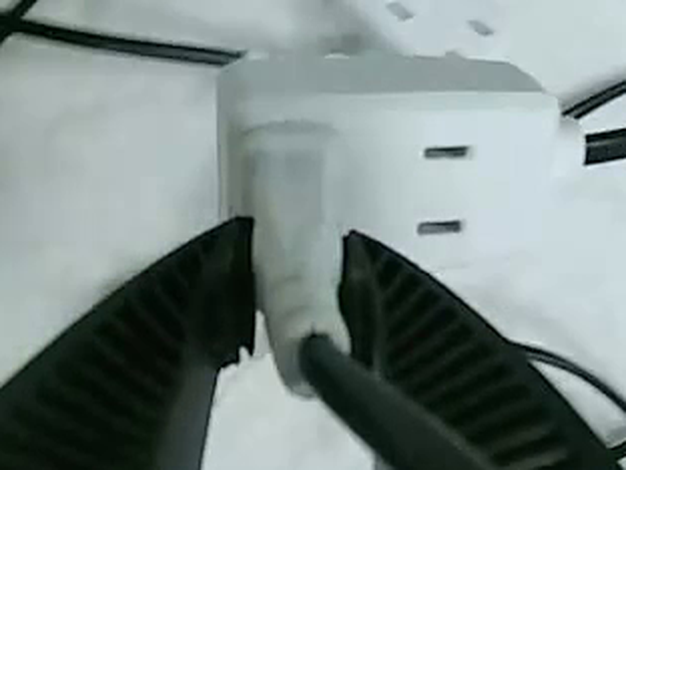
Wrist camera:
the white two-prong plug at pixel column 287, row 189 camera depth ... 5 in
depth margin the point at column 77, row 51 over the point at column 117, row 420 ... 7 in
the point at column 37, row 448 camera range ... 4 in
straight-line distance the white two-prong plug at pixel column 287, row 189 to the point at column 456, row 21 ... 6 in
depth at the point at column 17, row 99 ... 10 in
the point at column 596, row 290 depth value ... 11 in
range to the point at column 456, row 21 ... 10 in
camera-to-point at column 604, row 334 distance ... 11 in
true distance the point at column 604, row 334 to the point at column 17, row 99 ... 7 in
